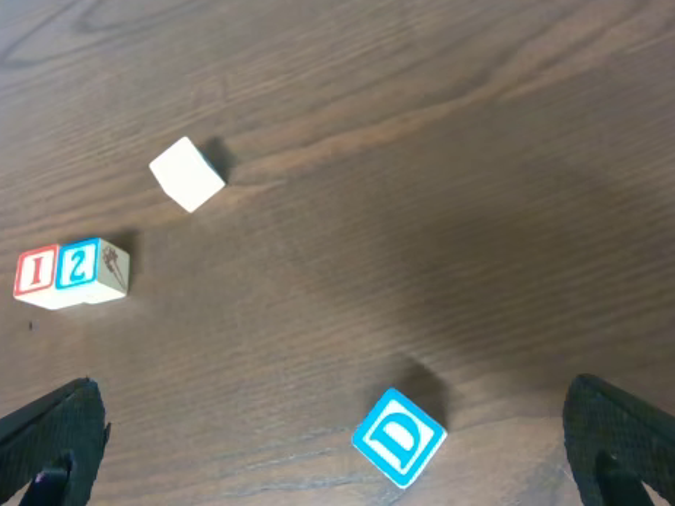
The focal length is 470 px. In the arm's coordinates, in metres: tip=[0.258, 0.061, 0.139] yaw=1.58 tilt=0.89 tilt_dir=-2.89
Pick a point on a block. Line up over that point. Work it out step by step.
Block: pixel (400, 435)
Going straight down, the gripper lands at: (408, 437)
Offset right in the picture ~ -0.003 m
Offset up in the picture ~ 0.001 m
Picture right, in the arm's axes = (cos(yaw), sin(yaw)) = (cos(1.58), sin(1.58)) = (-0.009, 1.000)
Picture up, in the arm's axes = (-sin(yaw), cos(yaw)) = (-1.000, -0.009)
Move = offset right * picture right + offset up * picture up = -0.003 * (-0.009, 1.000) + 0.001 * (-1.000, -0.009) = (-0.001, -0.003) m
New position = tip + move = (0.258, 0.061) + (-0.001, -0.003) = (0.257, 0.058) m
Length of the move = sqrt((-0.001)**2 + (-0.003)**2) = 0.003 m
Lined up to begin with (within 0.02 m)? 0.003 < 0.02, so yes
